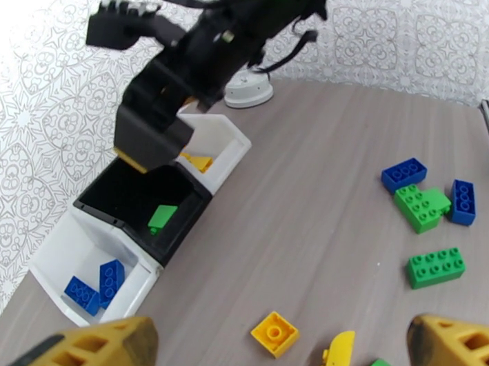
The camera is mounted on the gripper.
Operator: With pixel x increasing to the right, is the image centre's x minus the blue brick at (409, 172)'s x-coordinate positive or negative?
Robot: negative
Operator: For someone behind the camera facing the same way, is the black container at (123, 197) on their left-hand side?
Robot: yes
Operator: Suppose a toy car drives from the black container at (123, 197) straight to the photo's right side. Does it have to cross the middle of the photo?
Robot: yes
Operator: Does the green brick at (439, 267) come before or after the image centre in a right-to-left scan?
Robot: before
